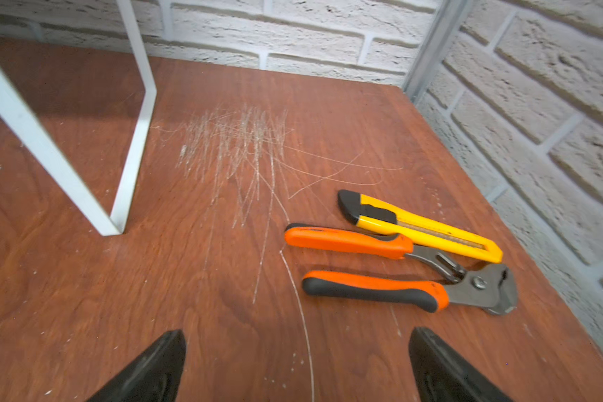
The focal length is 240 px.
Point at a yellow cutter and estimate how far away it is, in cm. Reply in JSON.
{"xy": [374, 215], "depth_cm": 21.7}
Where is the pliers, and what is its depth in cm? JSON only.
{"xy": [485, 287], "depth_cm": 19.9}
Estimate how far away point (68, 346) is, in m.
0.132
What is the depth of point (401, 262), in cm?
20.8
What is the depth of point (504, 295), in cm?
20.2
